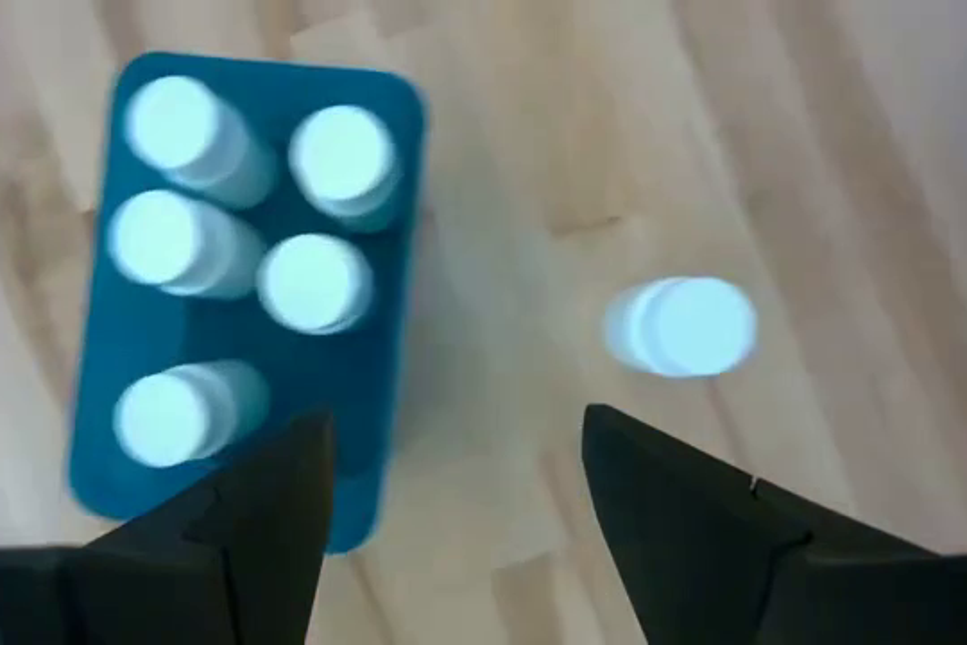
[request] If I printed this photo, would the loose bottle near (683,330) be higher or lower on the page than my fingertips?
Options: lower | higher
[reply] higher
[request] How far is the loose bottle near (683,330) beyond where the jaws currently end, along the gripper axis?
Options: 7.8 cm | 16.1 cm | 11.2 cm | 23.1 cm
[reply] 11.2 cm
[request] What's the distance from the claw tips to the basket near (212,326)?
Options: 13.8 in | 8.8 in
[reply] 8.8 in
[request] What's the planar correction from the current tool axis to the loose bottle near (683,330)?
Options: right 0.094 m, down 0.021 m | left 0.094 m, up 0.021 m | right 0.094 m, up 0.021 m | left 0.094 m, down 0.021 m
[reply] right 0.094 m, down 0.021 m
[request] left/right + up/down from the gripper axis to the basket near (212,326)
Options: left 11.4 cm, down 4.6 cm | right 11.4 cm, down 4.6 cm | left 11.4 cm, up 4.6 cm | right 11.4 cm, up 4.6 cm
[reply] left 11.4 cm, down 4.6 cm
